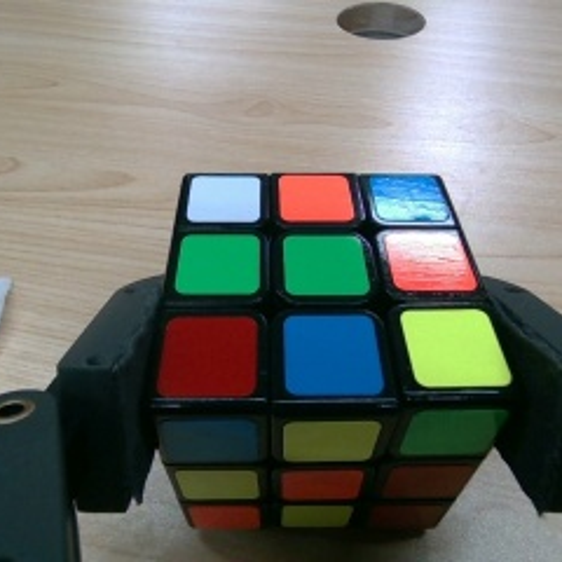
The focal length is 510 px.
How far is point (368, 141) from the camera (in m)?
0.214
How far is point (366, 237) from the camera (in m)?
0.086
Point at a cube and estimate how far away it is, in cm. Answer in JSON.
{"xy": [329, 352], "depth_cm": 7.2}
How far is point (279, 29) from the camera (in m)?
0.285
